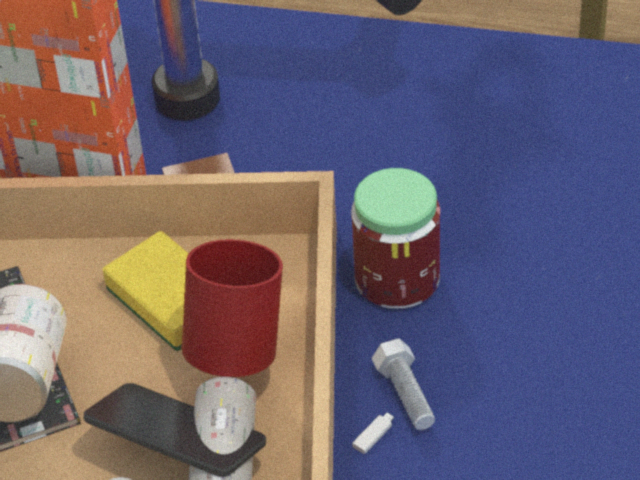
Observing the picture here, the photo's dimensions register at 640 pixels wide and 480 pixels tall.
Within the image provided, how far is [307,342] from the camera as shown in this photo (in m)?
1.608

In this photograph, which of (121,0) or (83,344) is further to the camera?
(121,0)

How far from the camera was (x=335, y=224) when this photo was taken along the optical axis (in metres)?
1.688

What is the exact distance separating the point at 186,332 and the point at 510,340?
0.302 meters

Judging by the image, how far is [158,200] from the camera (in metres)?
1.673

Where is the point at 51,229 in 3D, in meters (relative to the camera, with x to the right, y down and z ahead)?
(-0.263, -0.010, 1.705)

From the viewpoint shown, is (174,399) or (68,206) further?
(68,206)

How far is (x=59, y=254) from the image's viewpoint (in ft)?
5.577

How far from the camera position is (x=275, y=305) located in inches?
59.43

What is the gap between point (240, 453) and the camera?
1.462m

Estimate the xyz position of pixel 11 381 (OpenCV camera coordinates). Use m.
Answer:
(-0.264, 0.121, 1.490)

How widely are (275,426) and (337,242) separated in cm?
23.1

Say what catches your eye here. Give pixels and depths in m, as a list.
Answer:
- jar (396, 238): 1.563 m
- plug (373, 433): 1.528 m

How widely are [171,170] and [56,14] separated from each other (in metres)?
0.263

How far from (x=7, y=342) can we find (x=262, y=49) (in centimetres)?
54.2

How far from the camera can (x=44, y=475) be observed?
4.980 ft

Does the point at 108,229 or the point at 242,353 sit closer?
the point at 242,353

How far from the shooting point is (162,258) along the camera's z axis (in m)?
1.648
